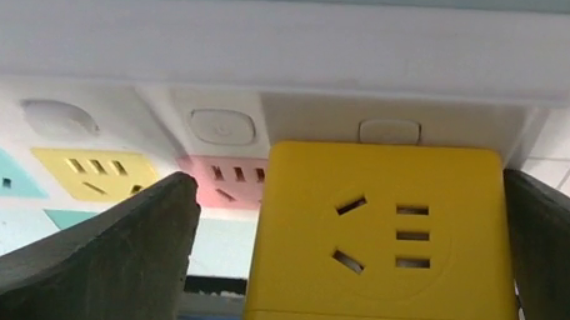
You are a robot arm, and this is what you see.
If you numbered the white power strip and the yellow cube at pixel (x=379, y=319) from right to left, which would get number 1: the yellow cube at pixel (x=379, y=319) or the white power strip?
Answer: the yellow cube
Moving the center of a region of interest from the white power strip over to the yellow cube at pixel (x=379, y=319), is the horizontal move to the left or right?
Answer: right
